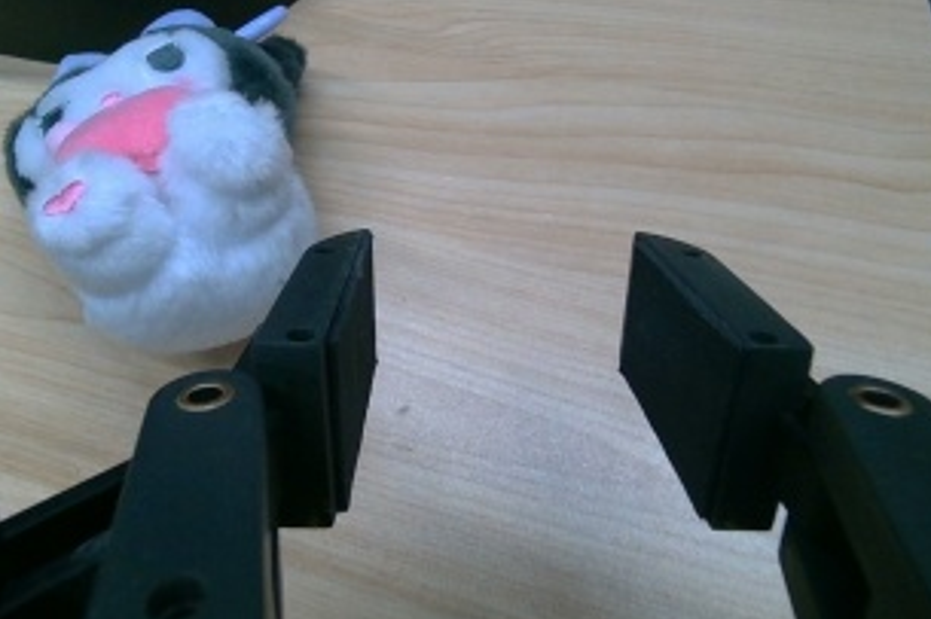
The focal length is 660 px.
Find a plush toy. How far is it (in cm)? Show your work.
Position in the image: (160, 193)
Edge pixels: (23, 200), (296, 169)
Apparent size = sqrt((296 - 23)^2 + (200 - 169)^2) = 275 px
Real size: about 4.9 cm
Distance from the camera = focal length * real size / apparent size = 660 * 4.9 / 275 = 11.8 cm
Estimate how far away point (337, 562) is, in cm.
13.2
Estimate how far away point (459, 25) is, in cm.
25.4
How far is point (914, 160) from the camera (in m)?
0.201
